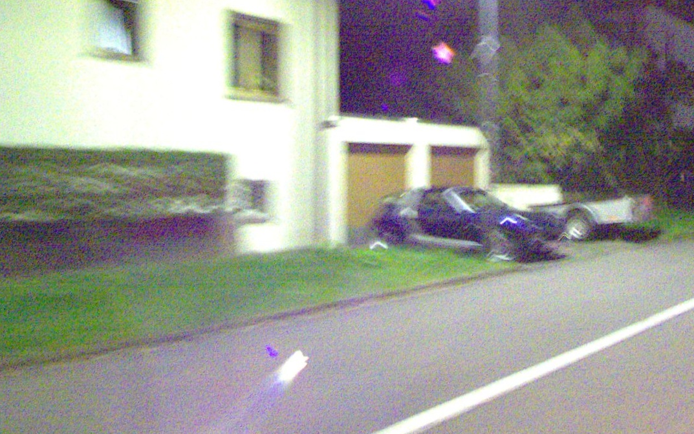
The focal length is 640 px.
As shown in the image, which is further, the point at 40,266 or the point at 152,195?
the point at 152,195

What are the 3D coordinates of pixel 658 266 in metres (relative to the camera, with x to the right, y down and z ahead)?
(4.54, 0.70, 9.43)

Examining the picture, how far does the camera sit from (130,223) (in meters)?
7.84

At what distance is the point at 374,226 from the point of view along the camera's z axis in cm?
1183

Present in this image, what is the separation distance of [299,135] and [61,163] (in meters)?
5.11

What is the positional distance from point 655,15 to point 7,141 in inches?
927

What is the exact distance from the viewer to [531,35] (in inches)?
633

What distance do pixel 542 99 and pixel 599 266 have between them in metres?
6.35

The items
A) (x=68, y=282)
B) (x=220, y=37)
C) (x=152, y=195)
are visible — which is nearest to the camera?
(x=68, y=282)

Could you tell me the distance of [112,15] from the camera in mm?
9500

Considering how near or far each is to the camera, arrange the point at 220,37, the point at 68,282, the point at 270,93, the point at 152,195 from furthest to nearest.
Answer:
the point at 270,93
the point at 220,37
the point at 152,195
the point at 68,282

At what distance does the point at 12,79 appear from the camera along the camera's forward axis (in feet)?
27.1

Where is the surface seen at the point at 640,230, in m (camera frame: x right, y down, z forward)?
(6.35, 0.27, 13.93)

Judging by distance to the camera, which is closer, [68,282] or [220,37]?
[68,282]

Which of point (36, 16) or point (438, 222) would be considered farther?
point (438, 222)

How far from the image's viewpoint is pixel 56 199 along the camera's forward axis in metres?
7.69

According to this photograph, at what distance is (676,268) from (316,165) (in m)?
6.23

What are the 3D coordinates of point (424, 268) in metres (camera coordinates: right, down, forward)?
(0.99, 0.62, 8.20)

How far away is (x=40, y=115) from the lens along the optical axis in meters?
8.55

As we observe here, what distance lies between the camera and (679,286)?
7.97 metres

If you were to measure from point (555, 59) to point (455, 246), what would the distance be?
7034 millimetres

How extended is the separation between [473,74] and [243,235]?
9.19 metres

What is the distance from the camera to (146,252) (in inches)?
314
